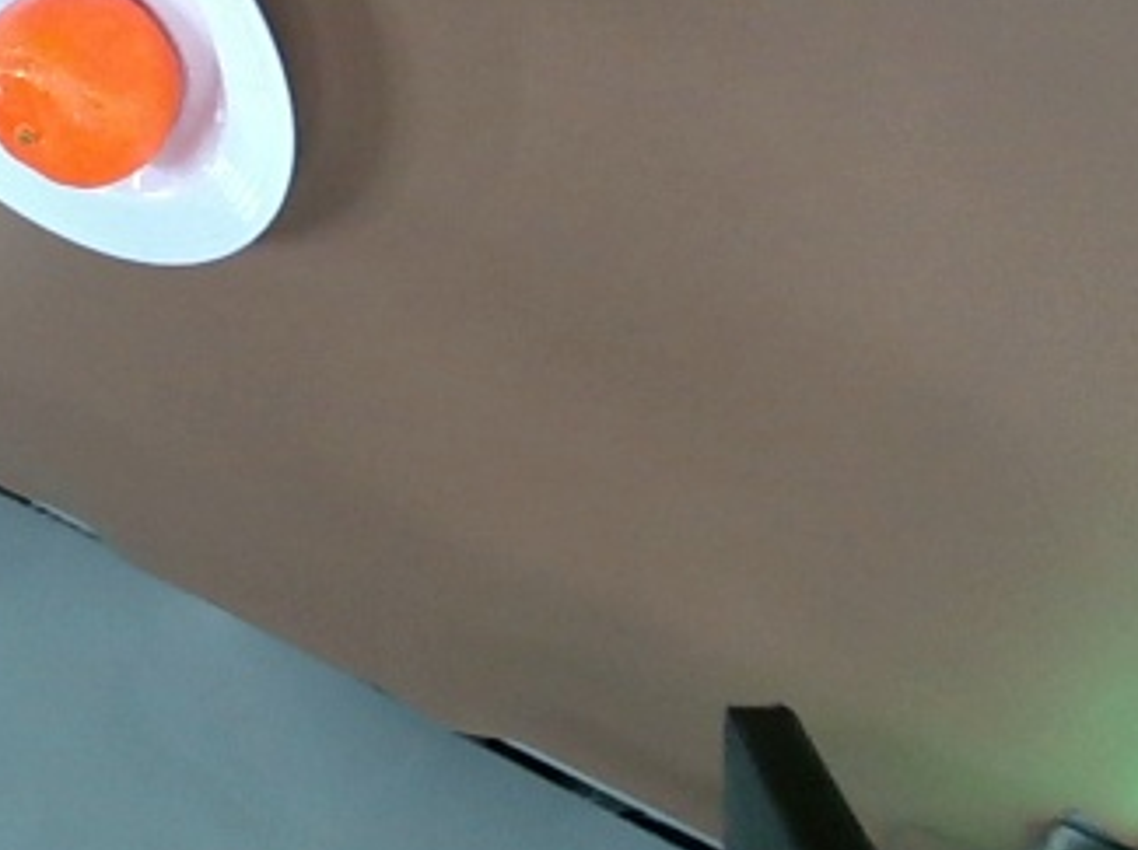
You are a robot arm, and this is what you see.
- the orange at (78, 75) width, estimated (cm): 7.2
